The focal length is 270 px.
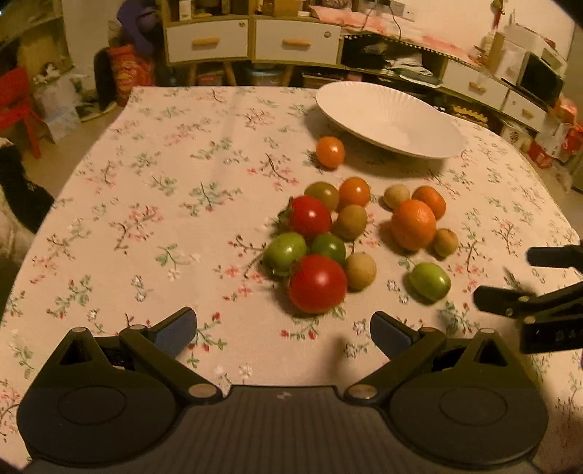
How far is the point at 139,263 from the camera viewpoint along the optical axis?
19.9 centimetres

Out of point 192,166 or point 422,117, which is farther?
point 422,117

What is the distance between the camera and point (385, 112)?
360 mm

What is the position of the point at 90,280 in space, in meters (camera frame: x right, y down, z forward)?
(-0.161, 0.026, 0.184)

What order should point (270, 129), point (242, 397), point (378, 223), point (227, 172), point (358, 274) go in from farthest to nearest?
point (270, 129)
point (227, 172)
point (378, 223)
point (358, 274)
point (242, 397)

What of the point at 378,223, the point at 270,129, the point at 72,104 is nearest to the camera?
the point at 378,223

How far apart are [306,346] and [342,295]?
41 mm

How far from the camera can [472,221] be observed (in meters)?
0.247

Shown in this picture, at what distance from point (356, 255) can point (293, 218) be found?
0.054 meters

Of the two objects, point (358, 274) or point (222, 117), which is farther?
point (222, 117)

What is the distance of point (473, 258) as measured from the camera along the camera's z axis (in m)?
0.217

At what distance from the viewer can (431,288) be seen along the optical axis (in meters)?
0.182

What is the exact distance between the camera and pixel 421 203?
0.680 ft

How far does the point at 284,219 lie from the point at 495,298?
0.168 meters

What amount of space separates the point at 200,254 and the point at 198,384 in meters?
0.154

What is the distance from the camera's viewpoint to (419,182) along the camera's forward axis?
0.274 m

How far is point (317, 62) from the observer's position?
0.988 m

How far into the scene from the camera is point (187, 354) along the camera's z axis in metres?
0.159

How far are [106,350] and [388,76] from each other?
4.488 feet

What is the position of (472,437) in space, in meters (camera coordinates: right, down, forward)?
(0.039, 0.039, 0.035)

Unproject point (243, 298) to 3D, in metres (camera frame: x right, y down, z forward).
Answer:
(-0.028, 0.035, 0.188)

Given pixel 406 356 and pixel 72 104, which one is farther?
pixel 72 104

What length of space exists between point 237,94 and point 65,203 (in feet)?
0.996
